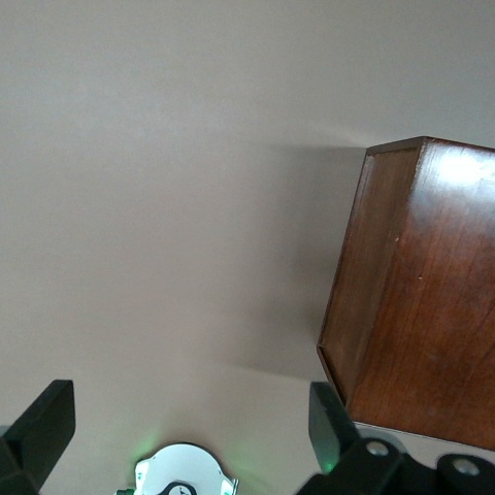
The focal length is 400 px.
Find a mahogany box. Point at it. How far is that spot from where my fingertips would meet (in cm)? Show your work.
Where the fingertips would meet: pixel (191, 403), depth ≈ 16.4 cm
Mahogany box: pixel (446, 298), depth ≈ 45.2 cm
Ahead = object depth - fingertip depth = 45.2 - 16.4 = 28.8 cm
Right of the fingertips ≈ 27.2 cm
Down from the fingertips ≈ -0.9 cm
Distance = √(ahead² + right² + down²) = √(28.8² + 27.2² + (-0.9)²) = 39.6 cm
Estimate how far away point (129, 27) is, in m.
0.622
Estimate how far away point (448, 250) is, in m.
0.442
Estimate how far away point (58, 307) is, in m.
0.722
